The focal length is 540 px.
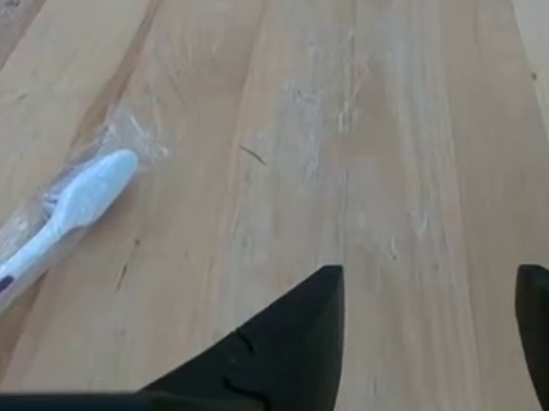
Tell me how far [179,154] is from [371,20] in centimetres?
12.8

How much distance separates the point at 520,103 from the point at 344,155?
9.8cm

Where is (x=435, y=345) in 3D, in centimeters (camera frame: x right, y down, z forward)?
(5.3, 4.6, 17.0)

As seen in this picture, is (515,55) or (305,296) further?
(515,55)

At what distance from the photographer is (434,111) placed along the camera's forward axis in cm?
23.4

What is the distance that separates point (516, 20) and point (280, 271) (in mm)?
209

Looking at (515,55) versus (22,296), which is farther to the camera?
(515,55)

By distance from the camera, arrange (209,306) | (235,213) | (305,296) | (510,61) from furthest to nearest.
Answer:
(510,61) → (235,213) → (209,306) → (305,296)

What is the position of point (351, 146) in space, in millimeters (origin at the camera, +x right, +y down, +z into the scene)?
(32, -25, 220)

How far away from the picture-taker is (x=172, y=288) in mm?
180

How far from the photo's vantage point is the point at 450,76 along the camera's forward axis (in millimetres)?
250

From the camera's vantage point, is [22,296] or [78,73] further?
[78,73]

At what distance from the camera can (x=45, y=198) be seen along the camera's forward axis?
19.4 cm

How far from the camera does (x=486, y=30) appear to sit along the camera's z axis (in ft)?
0.898

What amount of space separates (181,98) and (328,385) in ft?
0.546

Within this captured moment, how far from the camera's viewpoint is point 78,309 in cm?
17.6

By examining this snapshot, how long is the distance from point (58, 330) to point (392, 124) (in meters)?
0.146

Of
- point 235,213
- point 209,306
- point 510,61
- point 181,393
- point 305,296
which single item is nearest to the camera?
point 181,393

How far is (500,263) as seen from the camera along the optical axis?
7.44 inches

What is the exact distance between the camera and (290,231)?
0.637 ft

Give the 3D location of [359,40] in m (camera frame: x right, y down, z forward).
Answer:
(0.043, -0.082, 0.261)

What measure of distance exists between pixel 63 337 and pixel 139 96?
10.1cm

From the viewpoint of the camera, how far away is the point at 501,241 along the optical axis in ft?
0.639
